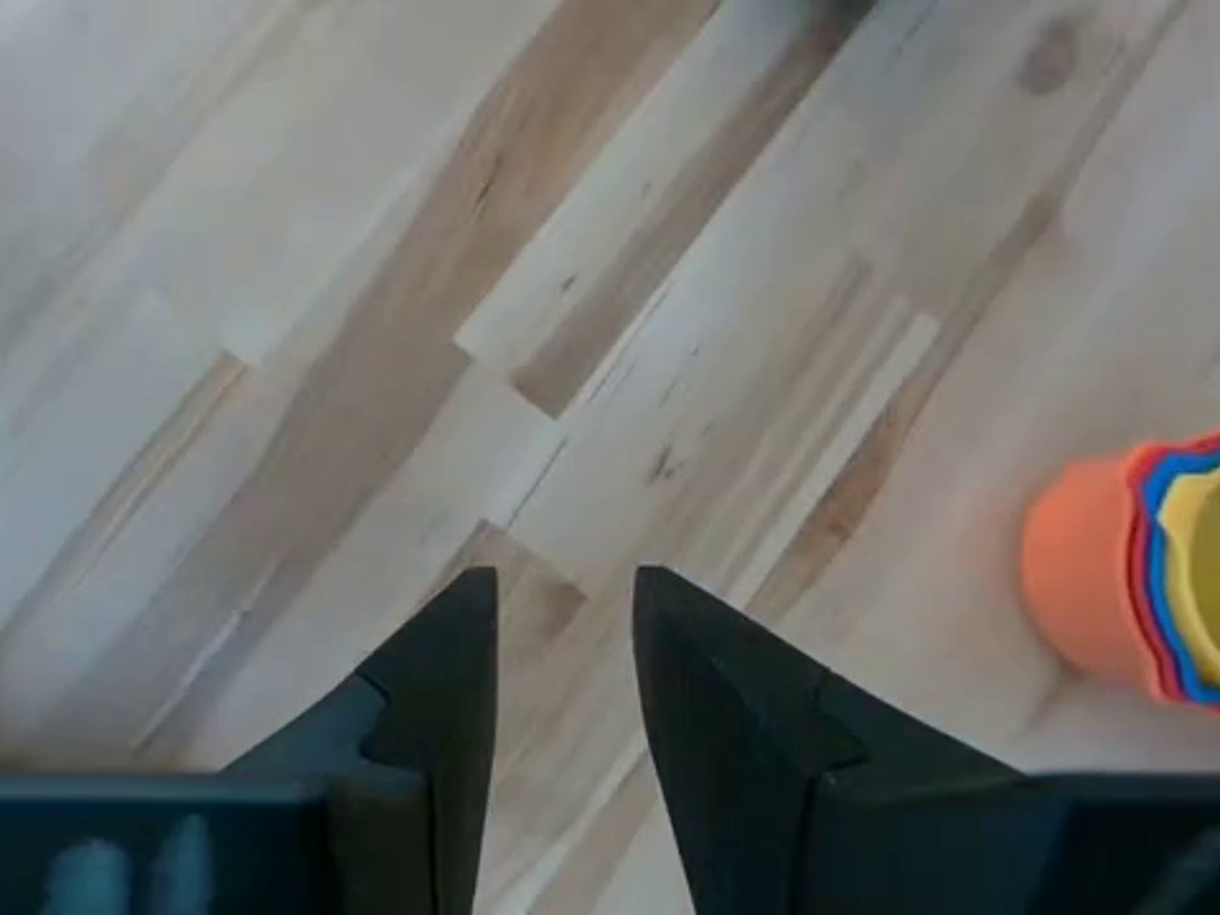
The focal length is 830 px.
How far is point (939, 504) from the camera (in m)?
0.28
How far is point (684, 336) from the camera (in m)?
0.28
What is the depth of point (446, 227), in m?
0.28
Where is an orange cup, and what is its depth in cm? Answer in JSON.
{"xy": [1086, 509], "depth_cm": 25.2}
